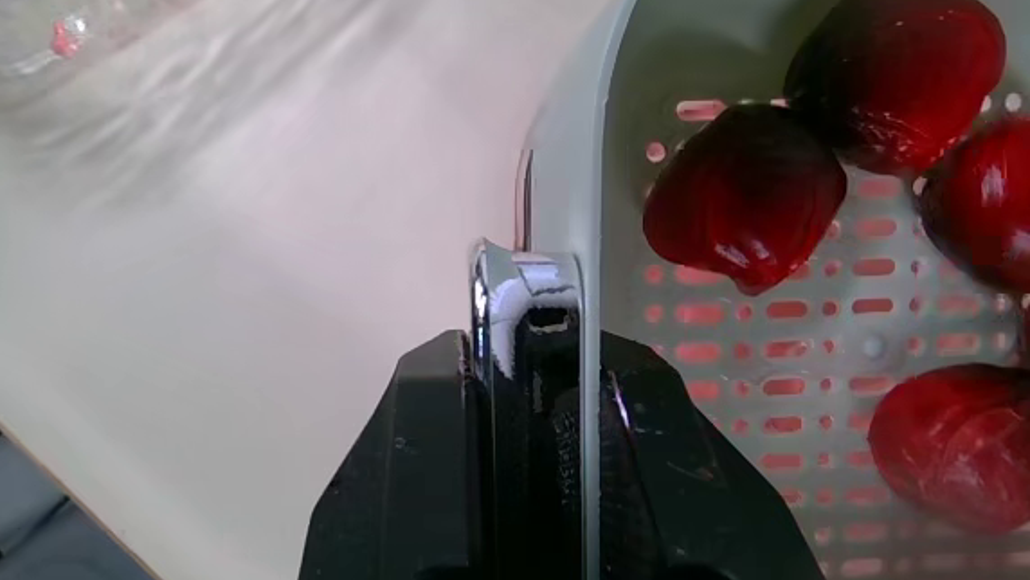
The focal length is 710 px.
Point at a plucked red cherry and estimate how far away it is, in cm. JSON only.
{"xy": [892, 78], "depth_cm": 12.3}
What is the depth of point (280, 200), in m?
0.227
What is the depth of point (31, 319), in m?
0.226
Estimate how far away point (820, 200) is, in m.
0.129
